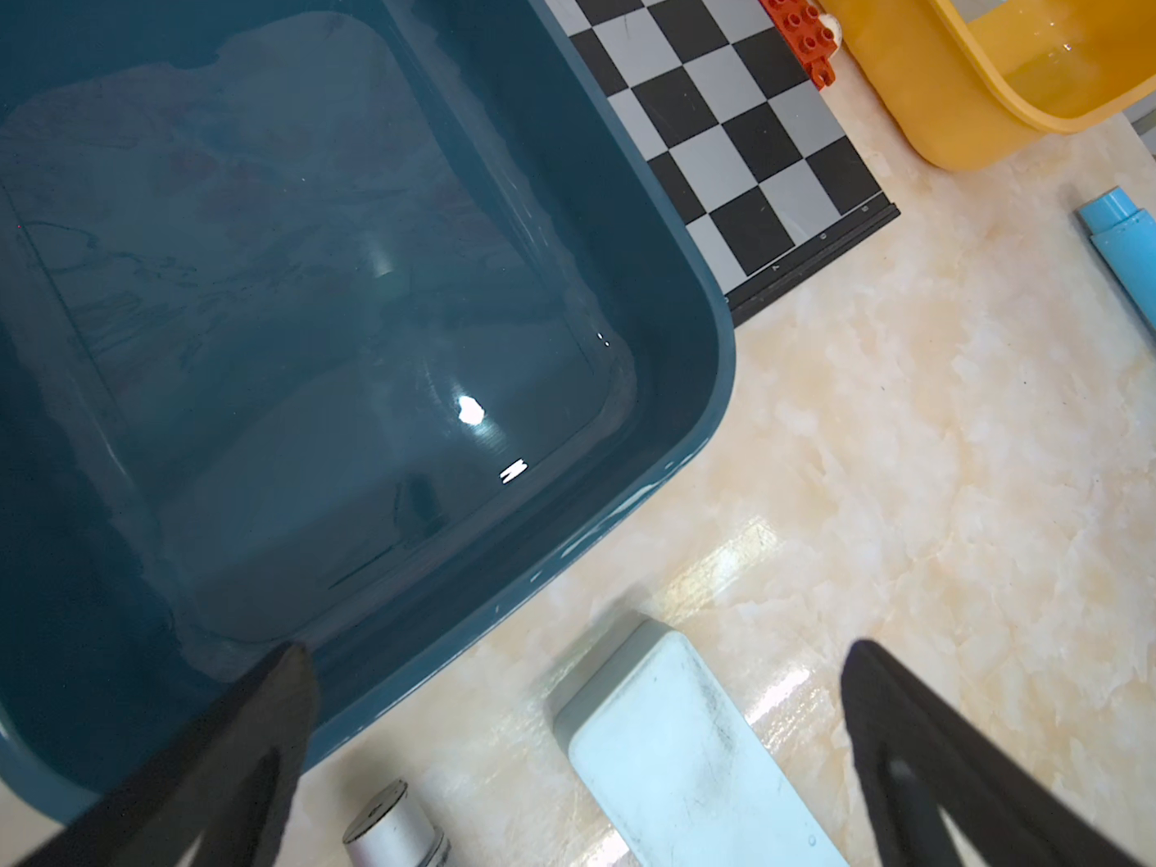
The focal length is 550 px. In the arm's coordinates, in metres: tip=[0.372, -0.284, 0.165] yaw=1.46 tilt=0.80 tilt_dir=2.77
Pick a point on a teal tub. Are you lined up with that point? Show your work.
Teal tub: at (226, 266)
Where the gripper would land, going straight down: (513, 617)
Offset right in the picture ≈ -0.118 m
Offset up in the picture ≈ 0.126 m
Picture right, in the arm's axes = (cos(yaw), sin(yaw)) = (cos(1.46), sin(1.46)) = (0.111, 0.994)
Picture up, in the arm's axes = (-sin(yaw), cos(yaw)) = (-0.994, 0.111)
Move = offset right × picture right + offset up × picture up = -0.118 × (0.111, 0.994) + 0.126 × (-0.994, 0.111) = (-0.138, -0.103) m
Goal = tip + move = (0.372, -0.284) + (-0.138, -0.103) = (0.234, -0.387) m
Length of the move = √((-0.138)² + (-0.103)²) = 0.172 m
Lined up (within 0.02 m)? 0.172 ≥ 0.02, so no
